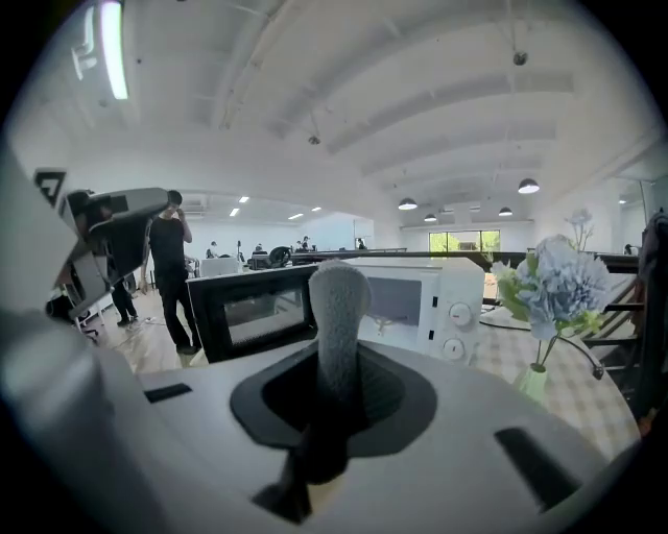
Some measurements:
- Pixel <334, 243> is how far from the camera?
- 6653 mm
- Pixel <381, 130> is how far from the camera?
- 2894 mm
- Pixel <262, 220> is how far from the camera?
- 6173 mm
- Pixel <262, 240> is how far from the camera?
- 6315 mm
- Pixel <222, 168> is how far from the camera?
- 2503 mm
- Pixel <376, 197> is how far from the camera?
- 5582 mm
